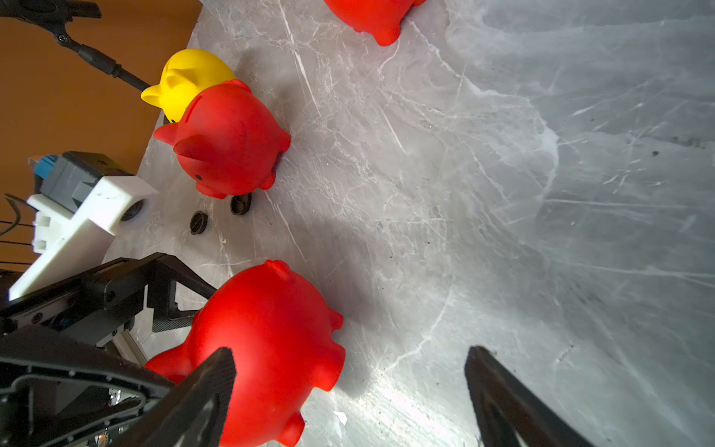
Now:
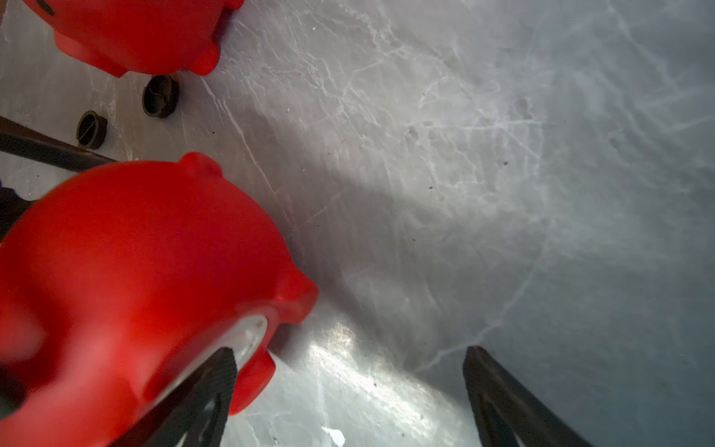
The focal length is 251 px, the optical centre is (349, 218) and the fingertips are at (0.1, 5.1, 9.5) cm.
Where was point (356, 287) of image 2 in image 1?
[352, 318]
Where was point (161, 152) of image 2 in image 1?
[240, 236]
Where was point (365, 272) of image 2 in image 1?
[356, 309]
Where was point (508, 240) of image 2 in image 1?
[432, 287]
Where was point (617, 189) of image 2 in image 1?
[484, 257]
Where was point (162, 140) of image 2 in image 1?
[240, 228]
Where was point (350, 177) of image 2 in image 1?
[347, 251]
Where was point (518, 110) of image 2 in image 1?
[433, 212]
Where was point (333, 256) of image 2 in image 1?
[339, 299]
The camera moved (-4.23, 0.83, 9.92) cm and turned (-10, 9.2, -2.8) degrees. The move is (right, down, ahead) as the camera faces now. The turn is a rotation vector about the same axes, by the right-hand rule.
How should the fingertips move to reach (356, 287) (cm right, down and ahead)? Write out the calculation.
Match in image 1: (352, 318)
Lens distortion: small
Without the rotation = (352, 318) rotated by (10, -9.2, 2.8) degrees = (309, 270)
Shift in x = 309 − 356 = -47 px
Pixels from centre = 309 − 349 = -40 px
Depth = (focal length × move right − pixels from centre × move ahead) ÷ shift = (251 × (-4.23) − (-40) × 9.92) ÷ (-47) = (-1061.73 − (-396.8)) ÷ (-47) = -664.93 ÷ (-47) = 14.1 cm
Right of the camera ≈ 0.4 cm
Down from the camera ≈ 3.6 cm
Offset = (right, down, depth) − fingertips = (0.4, 3.6, 14.1) − (0.1, 5.1, 9.5) = (0.3, -1.5, 4.6) cm
Would the fingertips close on that exact spot? no
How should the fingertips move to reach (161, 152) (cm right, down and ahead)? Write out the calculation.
Match in image 1: (240, 236)
Lens distortion: small, but non-square pixels can throw off triangulation
Estimated depth ≈ 20.6 cm
Right of the camera ≈ -15.5 cm
Down from the camera ≈ -5.0 cm
Offset = (right, down, depth) − fingertips = (-15.5, -5.0, 20.6) − (0.1, 5.1, 9.5) = (-15.6, -10.1, 11.1) cm
Would the fingertips close on that exact spot? no
